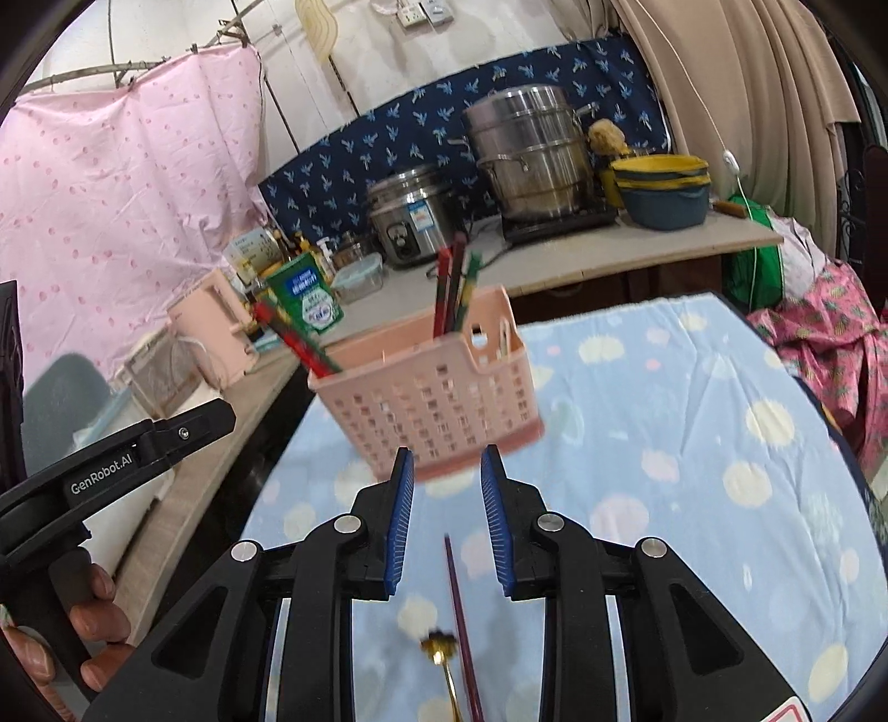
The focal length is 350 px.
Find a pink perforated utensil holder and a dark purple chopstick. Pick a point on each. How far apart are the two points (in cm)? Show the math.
Pink perforated utensil holder: at (433, 389), depth ~ 28.4 cm
Dark purple chopstick: at (458, 611), depth ~ 21.9 cm
Gap in the image plane ~ 17.1 cm
Depth gap = 28.4 - 21.9 = 6.5 cm
Straight-line distance = sqrt(gap in the image plane**2 + depth gap**2) = sqrt(17.1**2 + 6.5**2) = 18.3 cm
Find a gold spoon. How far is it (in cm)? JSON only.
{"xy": [442, 661], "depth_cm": 18.7}
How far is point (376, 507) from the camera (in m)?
0.087
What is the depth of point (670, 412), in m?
0.291
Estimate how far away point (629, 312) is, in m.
0.446
